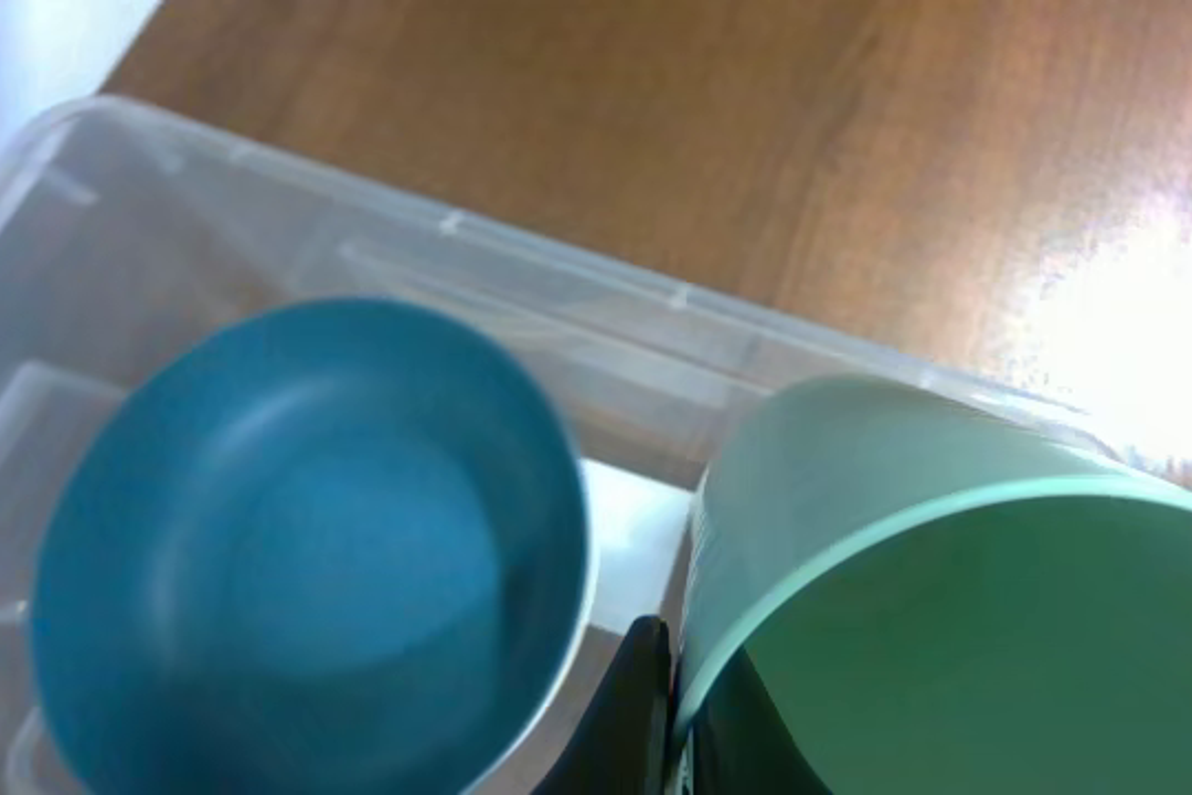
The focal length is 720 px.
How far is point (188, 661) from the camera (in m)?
0.284
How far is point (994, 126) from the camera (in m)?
0.408
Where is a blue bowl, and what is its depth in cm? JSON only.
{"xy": [312, 592], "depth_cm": 30.2}
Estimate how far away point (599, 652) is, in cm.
32.1
